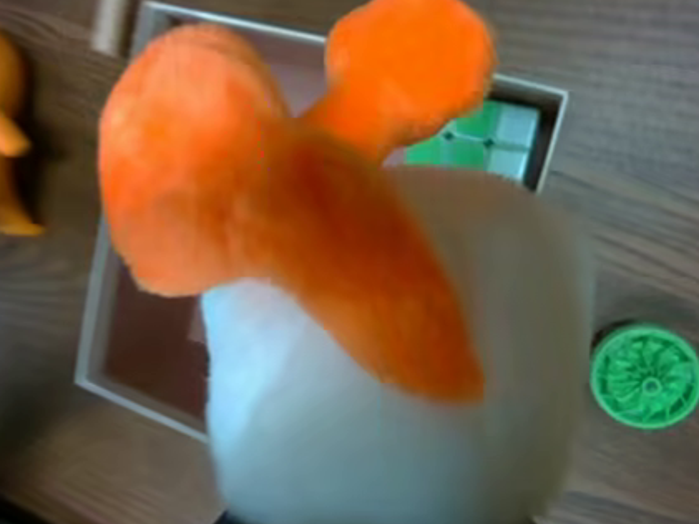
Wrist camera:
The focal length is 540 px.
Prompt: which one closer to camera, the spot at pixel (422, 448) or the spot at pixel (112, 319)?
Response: spot at pixel (422, 448)

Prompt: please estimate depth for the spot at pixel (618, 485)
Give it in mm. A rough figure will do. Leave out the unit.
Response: 291

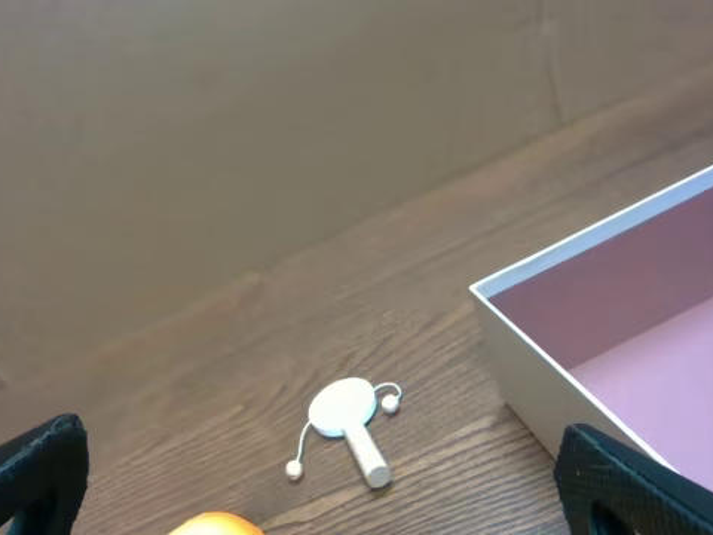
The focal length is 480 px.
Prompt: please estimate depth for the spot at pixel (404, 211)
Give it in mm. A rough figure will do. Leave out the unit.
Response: 596

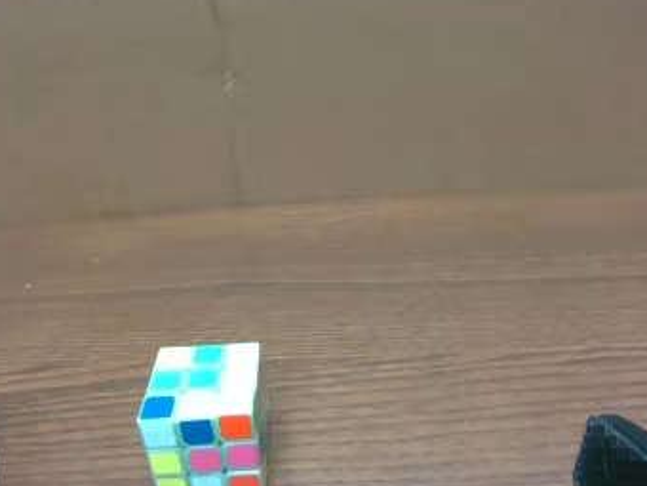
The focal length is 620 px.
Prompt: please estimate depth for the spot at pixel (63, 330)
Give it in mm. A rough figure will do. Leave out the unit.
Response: 467

